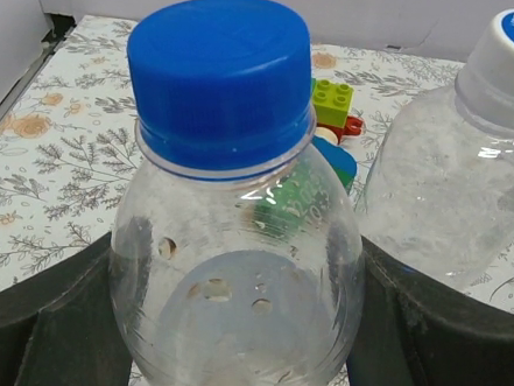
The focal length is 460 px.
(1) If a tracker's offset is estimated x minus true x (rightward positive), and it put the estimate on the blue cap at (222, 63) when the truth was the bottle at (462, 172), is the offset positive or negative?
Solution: negative
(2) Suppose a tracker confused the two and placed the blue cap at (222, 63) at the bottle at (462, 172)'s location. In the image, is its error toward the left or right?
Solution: right
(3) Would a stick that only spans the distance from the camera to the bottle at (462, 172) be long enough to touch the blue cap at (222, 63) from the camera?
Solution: yes
